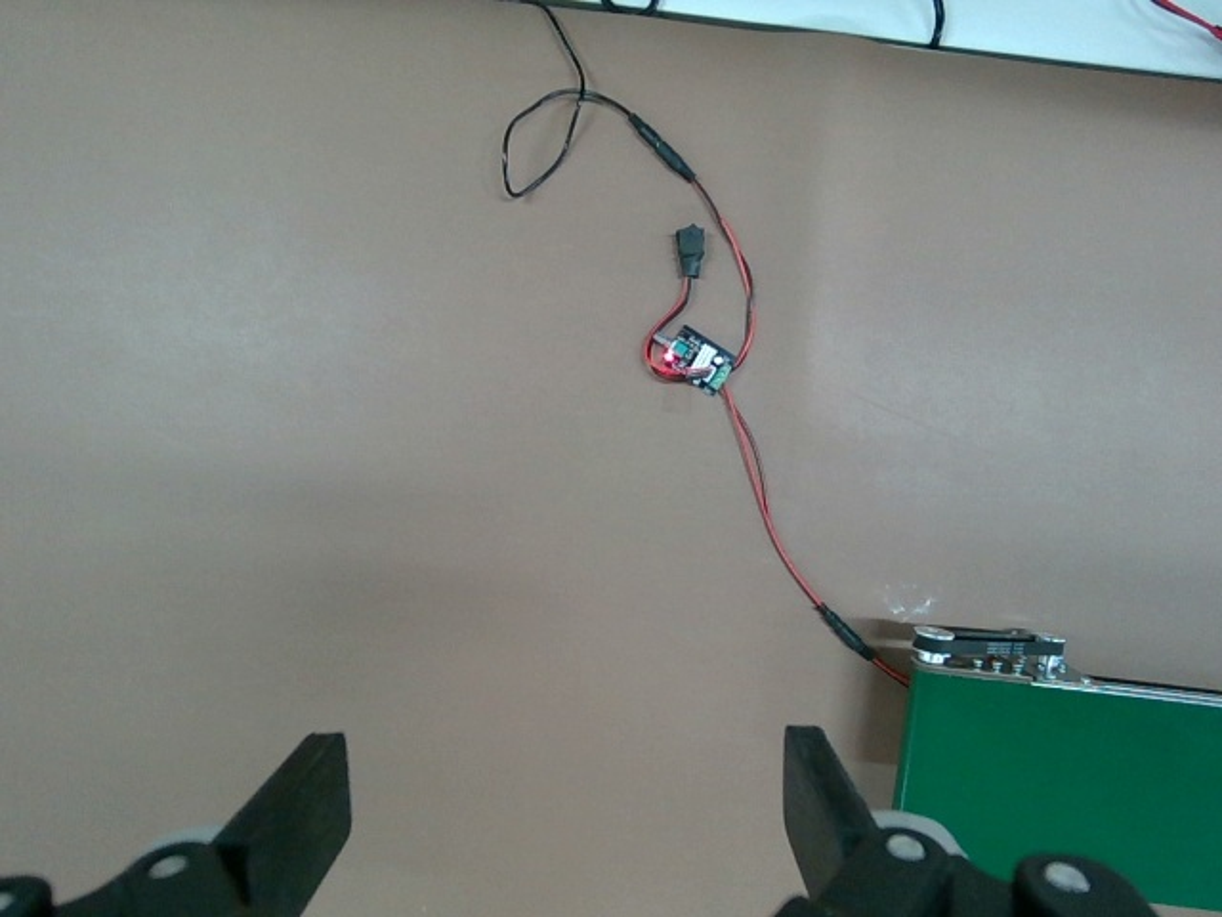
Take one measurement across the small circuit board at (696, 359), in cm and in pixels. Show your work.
True size: about 5.1 cm
Edge pixels: (669, 343), (726, 377)
Size in pixels = sqrt((726 - 669)^2 + (377 - 343)^2) = 66 px
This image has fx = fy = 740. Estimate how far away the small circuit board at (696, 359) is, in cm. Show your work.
Distance = focal length * true size / size in pixels = 740 * 5.1 / 66 = 57.2 cm
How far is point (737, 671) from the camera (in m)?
0.59
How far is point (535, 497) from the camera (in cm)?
58.6
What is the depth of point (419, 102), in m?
0.56
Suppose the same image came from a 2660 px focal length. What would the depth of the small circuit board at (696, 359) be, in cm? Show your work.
Distance = focal length * true size / size in pixels = 2660 * 5.1 / 66 = 205.5 cm
